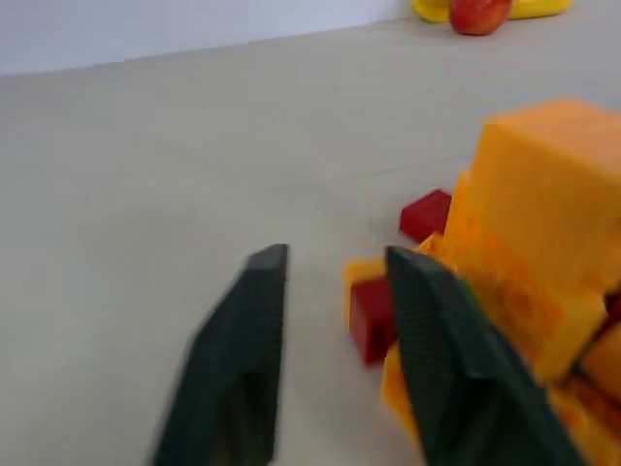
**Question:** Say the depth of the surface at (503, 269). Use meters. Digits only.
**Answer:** 0.116

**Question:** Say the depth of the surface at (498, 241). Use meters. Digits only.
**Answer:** 0.114

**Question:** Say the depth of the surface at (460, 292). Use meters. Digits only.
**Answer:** 0.076

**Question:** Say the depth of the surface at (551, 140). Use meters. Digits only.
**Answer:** 0.092

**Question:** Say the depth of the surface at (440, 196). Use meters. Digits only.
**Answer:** 0.207

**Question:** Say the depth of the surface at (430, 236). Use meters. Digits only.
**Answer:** 0.191

